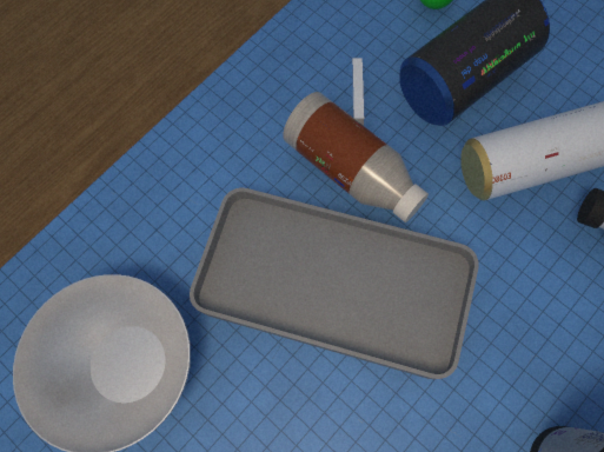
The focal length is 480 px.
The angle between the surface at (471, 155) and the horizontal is 89 deg.
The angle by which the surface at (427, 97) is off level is 90 deg.
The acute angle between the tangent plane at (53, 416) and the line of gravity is 33 deg.
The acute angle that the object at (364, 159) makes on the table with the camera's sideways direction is 43 deg.
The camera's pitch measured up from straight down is 20 deg.
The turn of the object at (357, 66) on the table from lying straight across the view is 90 deg.
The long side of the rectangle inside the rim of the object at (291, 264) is 0.21 metres.
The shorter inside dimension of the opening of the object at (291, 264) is 0.11 metres.
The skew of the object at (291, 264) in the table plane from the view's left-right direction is 17 deg.
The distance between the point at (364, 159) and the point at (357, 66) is 0.11 metres.
